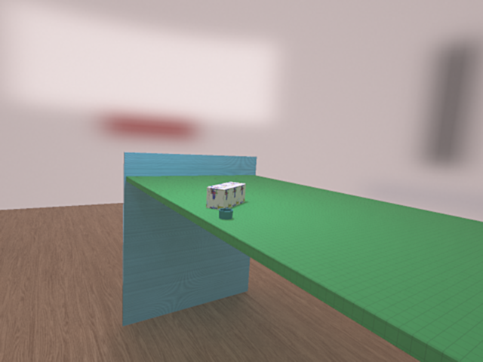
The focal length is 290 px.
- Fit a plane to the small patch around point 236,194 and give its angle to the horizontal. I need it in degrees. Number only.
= 90
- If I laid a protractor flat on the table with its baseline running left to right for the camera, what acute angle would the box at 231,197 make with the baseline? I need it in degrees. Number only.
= 66
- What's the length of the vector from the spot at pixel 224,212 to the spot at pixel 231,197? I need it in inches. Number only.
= 6.7
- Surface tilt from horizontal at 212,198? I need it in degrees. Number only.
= 90
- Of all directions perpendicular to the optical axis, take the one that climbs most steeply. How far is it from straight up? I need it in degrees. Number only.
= 7
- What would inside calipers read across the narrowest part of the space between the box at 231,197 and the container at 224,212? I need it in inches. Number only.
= 2.9
